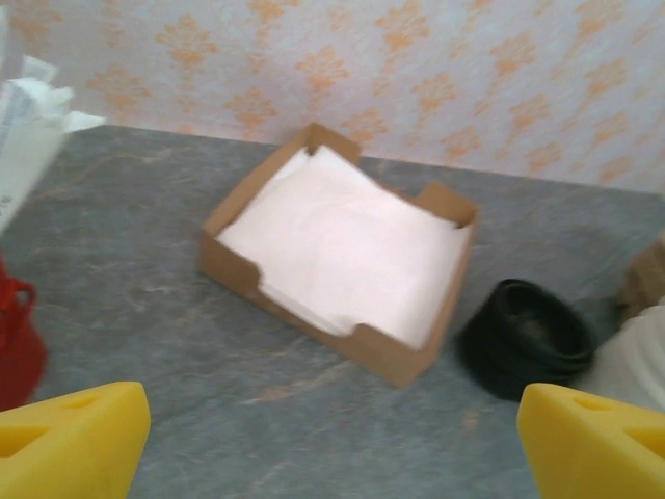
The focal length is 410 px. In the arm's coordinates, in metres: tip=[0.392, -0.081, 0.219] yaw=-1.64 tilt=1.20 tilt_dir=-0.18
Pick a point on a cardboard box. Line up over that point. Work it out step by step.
Cardboard box: at (390, 362)
Where the gripper would land: below the picture
Error right in the picture ≈ 0.096 m
Error up in the picture ≈ 0.113 m
Picture right, in the arm's axes = (cos(yaw), sin(yaw)) = (cos(-1.64), sin(-1.64)) = (-0.069, -0.998)
Picture up, in the arm's axes = (-sin(yaw), cos(yaw)) = (0.998, -0.069)
Move = error right * picture right + error up * picture up = 0.096 * (-0.069, -0.998) + 0.113 * (0.998, -0.069) = (0.106, -0.104) m
Goal = tip + move = (0.392, -0.081) + (0.106, -0.104) = (0.498, -0.185) m
Distance to move = sqrt(0.106^2 + (-0.104)^2) = 0.148 m
Lined up already (within 0.02 m)? 0.148 >= 0.02, so no
